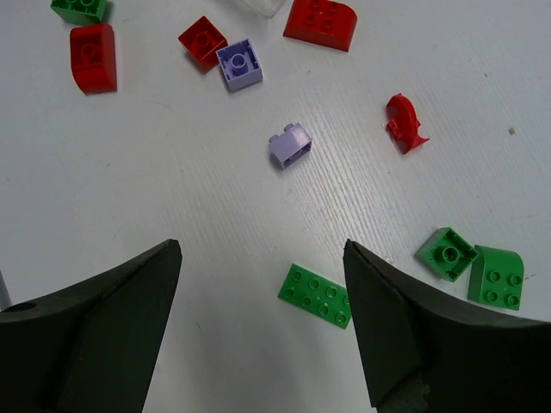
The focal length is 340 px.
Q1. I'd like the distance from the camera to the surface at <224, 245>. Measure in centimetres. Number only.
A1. 30.3

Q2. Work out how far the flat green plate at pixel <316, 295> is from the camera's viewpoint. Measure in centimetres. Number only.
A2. 28.6

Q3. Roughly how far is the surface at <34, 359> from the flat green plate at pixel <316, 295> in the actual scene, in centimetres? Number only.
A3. 24.4

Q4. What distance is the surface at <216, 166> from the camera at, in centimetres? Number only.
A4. 31.0

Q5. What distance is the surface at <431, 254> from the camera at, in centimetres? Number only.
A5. 27.5

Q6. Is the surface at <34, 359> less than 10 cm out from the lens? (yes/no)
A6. Yes

